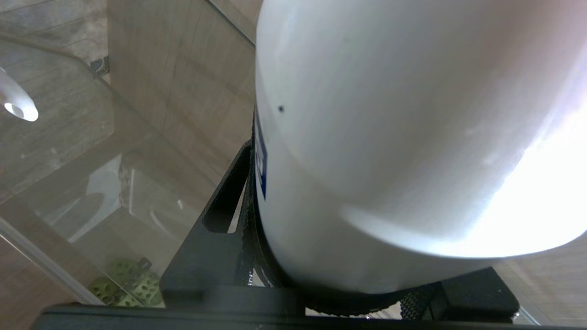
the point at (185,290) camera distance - 6 centimetres
